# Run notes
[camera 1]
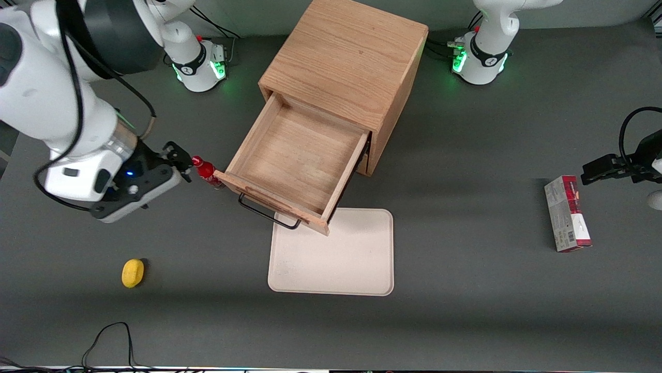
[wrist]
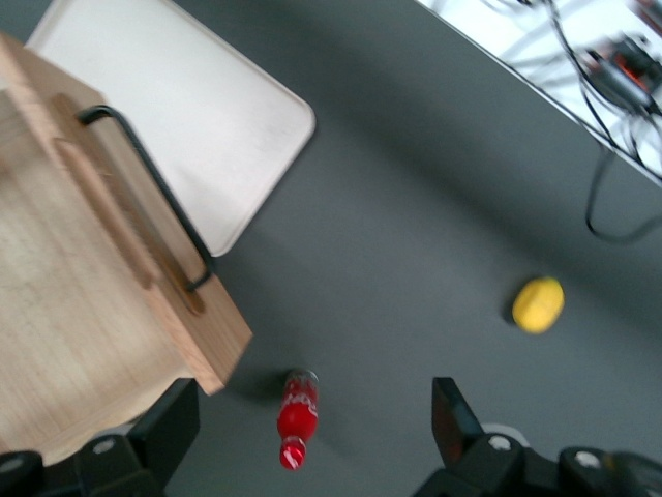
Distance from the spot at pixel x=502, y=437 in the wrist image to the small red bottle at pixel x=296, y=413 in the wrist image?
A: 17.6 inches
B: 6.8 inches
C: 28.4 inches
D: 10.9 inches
A
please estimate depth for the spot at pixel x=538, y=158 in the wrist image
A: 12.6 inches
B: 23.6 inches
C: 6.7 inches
B
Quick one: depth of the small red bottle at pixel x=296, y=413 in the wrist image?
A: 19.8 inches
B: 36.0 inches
A
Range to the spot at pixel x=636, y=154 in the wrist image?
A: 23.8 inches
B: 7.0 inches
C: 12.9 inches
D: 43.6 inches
A
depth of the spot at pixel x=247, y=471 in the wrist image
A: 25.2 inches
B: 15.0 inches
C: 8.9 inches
A
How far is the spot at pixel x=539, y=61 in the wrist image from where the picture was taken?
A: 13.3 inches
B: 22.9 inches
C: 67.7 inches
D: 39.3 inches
B
